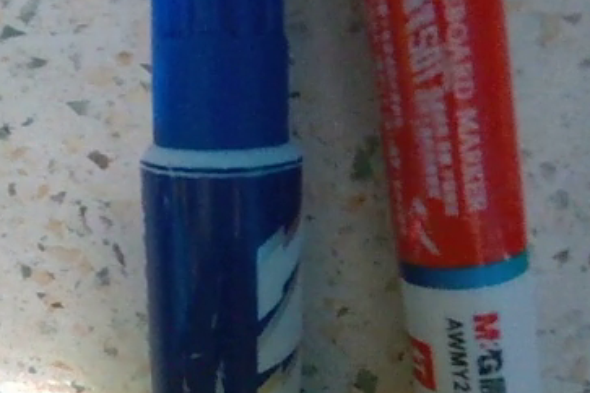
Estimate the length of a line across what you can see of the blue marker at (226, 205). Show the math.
Actual span ~ 1.7 cm
Endpoints: (143, 205), (299, 205)
Apparent span = 299 - 143 = 156 px
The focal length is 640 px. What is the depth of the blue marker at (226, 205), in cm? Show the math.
Distance from the camera = focal length * actual span / apparent span = 640 * 1.7 / 156 = 7.0 cm
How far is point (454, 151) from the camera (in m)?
0.068
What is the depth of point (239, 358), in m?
0.069
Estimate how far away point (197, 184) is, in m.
0.064
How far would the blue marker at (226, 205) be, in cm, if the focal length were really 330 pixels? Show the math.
Distance from the camera = focal length * actual span / apparent span = 330 * 1.7 / 156 = 3.6 cm
